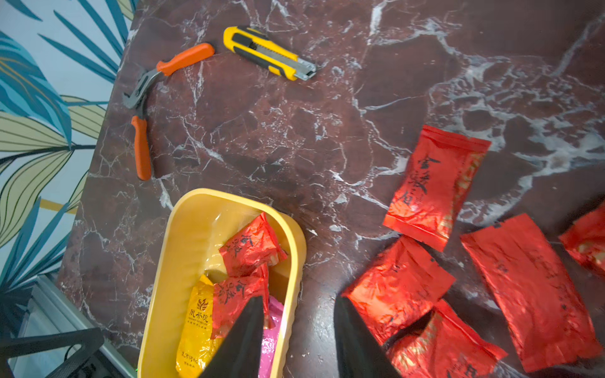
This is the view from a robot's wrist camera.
the 3d offset from hand to the yellow utility knife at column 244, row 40 in hand frame
(Unit: cm)
Answer:
Left by 7.5 centimeters, then up by 12.4 centimeters, then forward by 27.9 centimeters
Gripper needs to face the red sachet at column 446, row 159. What's the shift across and up/down (cm)?
Answer:
Right by 13.2 centimeters, then up by 2.3 centimeters
Left or right: which way must the jaws travel to line up with the red tea bag at column 395, row 292?
Answer:
Right
How far in front of the end effector tip, along its axis, is the red tea bag at column 395, row 292 (cm)?
Answer:
7.4 centimeters
